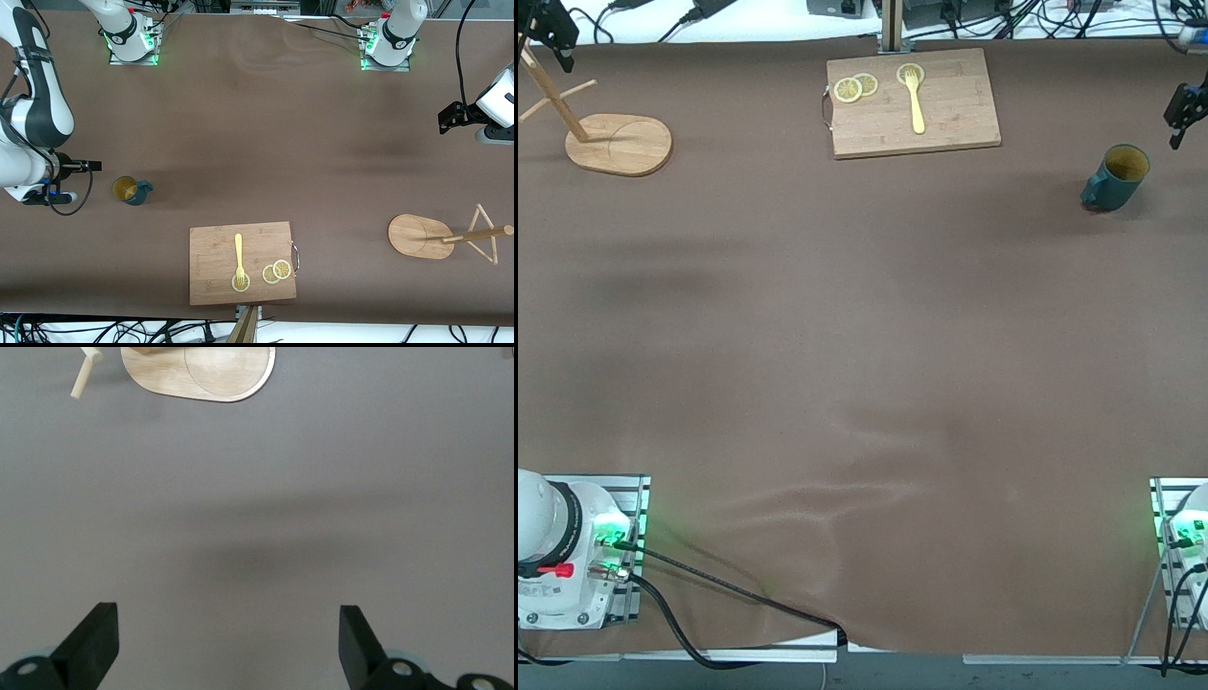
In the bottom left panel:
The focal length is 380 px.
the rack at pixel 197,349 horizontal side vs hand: left
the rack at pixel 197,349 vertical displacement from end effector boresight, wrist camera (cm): up: 19.6
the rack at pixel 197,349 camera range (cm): 51.9
